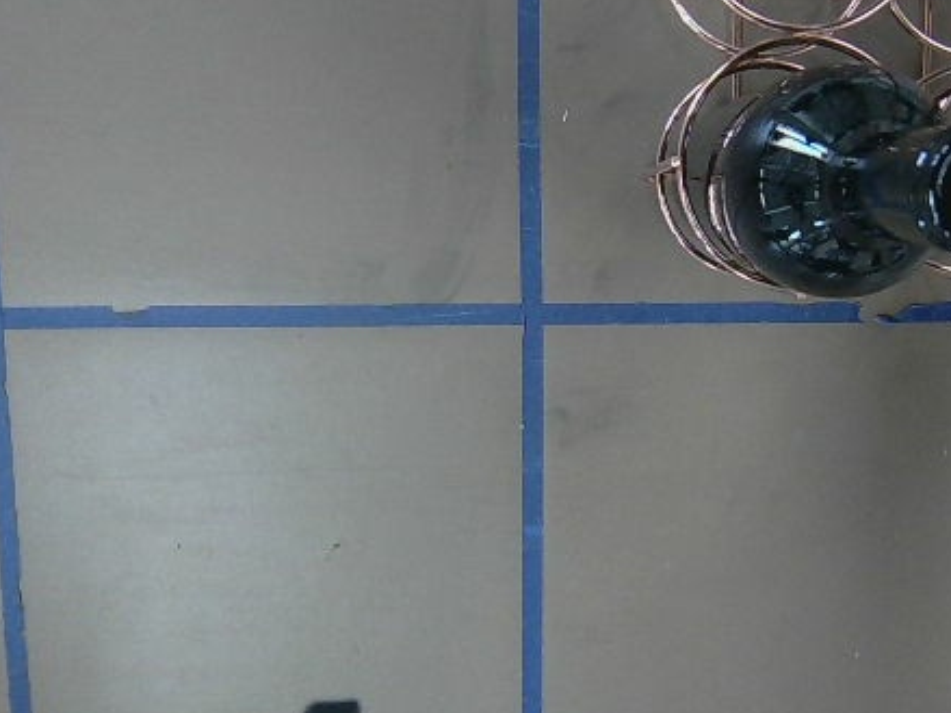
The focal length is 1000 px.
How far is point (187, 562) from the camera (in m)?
0.472
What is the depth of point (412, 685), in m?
0.485
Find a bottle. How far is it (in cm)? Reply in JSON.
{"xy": [839, 174], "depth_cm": 28.0}
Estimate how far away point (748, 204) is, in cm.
30.0
